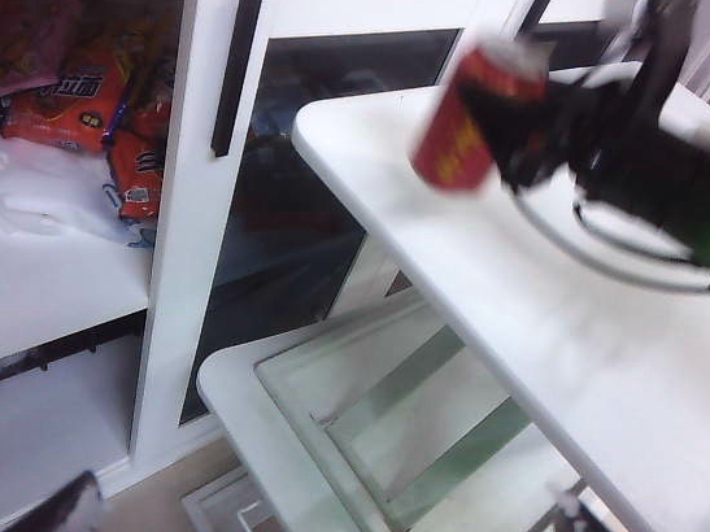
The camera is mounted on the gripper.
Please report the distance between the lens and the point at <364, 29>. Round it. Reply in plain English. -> By my estimate, the point at <364, 29> is 54 centimeters from the camera.
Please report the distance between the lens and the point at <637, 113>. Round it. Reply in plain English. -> By my estimate, the point at <637, 113> is 33 centimeters from the camera.
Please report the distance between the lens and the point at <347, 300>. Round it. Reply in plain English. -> By my estimate, the point at <347, 300> is 99 centimeters from the camera.
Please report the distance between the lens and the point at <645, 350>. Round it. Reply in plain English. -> By my estimate, the point at <645, 350> is 43 centimeters from the camera.
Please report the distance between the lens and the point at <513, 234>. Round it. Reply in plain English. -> By my estimate, the point at <513, 234> is 48 centimeters from the camera.
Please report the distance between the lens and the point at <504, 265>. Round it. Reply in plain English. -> By my estimate, the point at <504, 265> is 45 centimeters from the camera.
